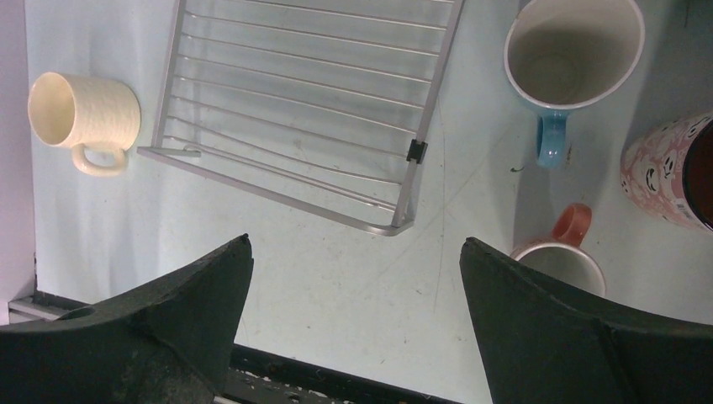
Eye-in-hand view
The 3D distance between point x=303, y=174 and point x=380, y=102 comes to 4.8 inches.
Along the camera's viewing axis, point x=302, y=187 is 16.9 inches out.
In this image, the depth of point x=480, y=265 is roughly 4.9 inches.
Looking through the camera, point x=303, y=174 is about 16.8 inches away.
